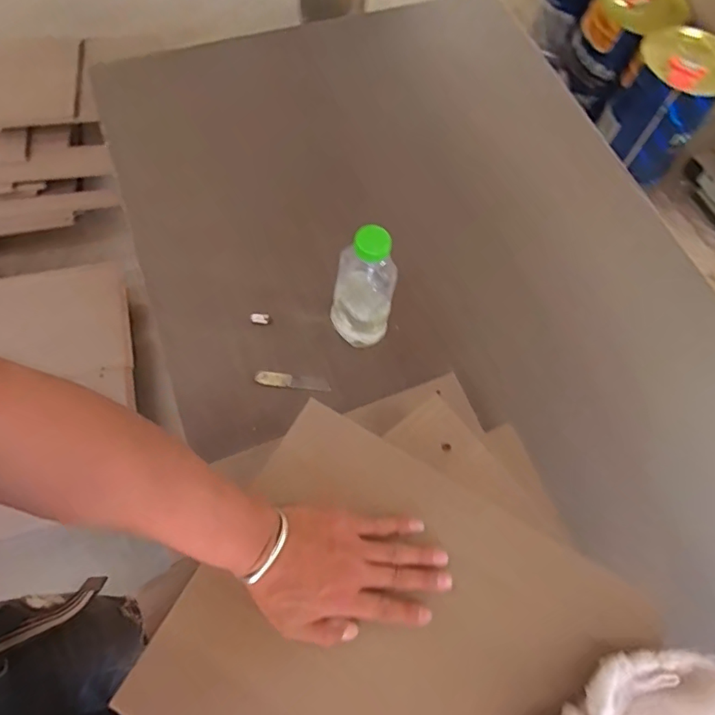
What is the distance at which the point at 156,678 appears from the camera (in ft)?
1.382

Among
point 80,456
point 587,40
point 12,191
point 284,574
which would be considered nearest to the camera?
point 80,456

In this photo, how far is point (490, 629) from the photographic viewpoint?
456 mm

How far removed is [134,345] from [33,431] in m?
1.125

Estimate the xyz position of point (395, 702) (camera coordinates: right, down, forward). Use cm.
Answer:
(3.4, 30.6, 44.5)

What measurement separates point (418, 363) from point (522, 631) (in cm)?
37.1

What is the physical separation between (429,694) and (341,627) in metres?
0.104

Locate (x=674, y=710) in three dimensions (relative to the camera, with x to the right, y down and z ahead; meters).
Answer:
(0.251, 0.280, 0.398)

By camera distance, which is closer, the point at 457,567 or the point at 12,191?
the point at 457,567

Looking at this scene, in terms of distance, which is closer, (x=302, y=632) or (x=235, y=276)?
(x=302, y=632)

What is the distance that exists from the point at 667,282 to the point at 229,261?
0.759m

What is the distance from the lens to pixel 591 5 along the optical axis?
4.702 ft

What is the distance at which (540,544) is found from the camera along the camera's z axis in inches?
20.01

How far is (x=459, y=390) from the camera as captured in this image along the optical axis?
2.317ft

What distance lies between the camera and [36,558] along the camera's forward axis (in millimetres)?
1106

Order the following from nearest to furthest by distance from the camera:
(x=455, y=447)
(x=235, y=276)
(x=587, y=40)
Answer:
(x=455, y=447) < (x=235, y=276) < (x=587, y=40)

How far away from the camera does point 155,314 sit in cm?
83.7

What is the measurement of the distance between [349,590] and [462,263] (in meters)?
0.476

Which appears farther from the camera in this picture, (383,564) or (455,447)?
(455,447)

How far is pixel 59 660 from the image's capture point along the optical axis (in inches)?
21.81

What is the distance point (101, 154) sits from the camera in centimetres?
134.6

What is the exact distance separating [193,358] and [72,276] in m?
0.830

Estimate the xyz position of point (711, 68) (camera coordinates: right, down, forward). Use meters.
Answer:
(0.906, -0.739, 1.286)
